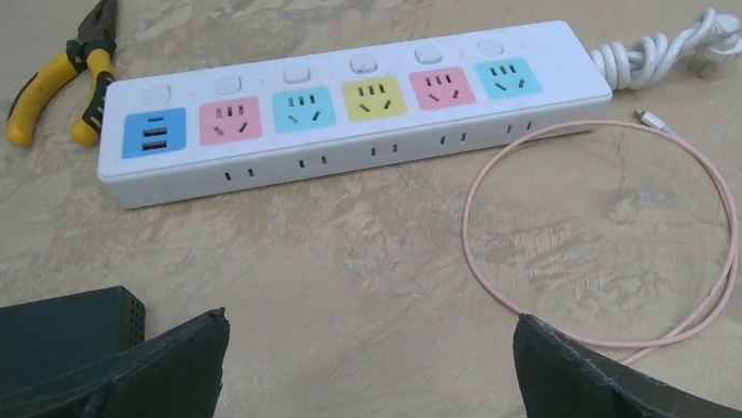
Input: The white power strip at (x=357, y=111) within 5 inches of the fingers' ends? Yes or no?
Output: No.
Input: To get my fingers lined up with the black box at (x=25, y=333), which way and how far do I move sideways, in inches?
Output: 6.1 to the left
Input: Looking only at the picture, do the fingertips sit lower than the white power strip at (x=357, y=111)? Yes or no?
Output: Yes.
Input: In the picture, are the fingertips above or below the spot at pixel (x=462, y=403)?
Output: Above.
